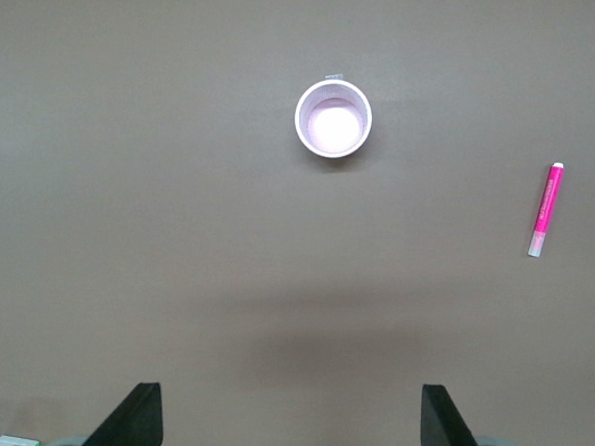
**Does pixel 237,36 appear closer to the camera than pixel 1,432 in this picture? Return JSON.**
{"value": true}

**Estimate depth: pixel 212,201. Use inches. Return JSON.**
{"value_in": 24.9}

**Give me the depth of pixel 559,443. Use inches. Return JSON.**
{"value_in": 24.7}

